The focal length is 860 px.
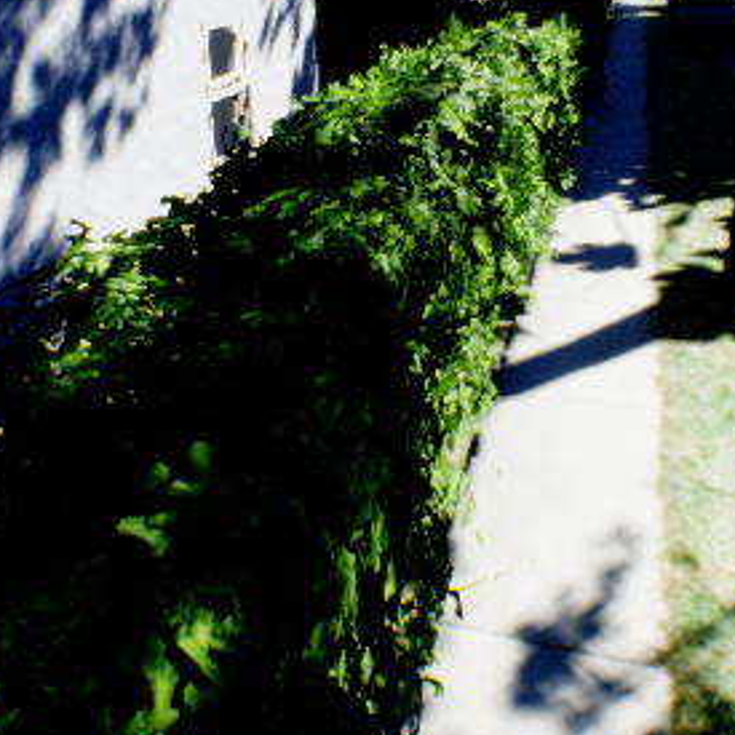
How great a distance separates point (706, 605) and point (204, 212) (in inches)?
122

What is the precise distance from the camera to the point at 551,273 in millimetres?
8347

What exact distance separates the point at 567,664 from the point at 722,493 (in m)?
1.66

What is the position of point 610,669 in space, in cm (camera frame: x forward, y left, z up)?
(422, -110, -129)

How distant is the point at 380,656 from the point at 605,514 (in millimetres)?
2039

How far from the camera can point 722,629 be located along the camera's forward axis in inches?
172

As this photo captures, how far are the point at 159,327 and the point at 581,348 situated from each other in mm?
4767

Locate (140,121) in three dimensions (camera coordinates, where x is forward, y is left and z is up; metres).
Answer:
(7.24, 1.99, 2.17)

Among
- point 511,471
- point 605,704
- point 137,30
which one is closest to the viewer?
point 605,704

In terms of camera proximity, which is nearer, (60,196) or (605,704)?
(605,704)

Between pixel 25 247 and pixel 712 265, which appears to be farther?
pixel 712 265

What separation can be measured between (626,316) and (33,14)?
5.33 meters

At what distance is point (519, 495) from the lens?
533 cm

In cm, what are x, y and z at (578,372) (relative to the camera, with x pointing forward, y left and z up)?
(660, -160, 1)

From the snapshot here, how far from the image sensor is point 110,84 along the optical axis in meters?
6.75

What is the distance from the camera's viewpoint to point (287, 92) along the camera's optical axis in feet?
33.3

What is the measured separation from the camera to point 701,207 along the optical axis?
32.9 ft

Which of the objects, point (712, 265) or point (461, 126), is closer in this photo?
point (461, 126)

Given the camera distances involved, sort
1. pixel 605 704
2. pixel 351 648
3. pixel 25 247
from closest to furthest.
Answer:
pixel 351 648 → pixel 605 704 → pixel 25 247

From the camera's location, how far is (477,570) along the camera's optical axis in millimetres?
4803

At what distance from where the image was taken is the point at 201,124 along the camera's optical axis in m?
8.27

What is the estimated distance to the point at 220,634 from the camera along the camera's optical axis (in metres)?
1.86

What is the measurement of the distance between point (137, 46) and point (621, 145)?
8.46 m
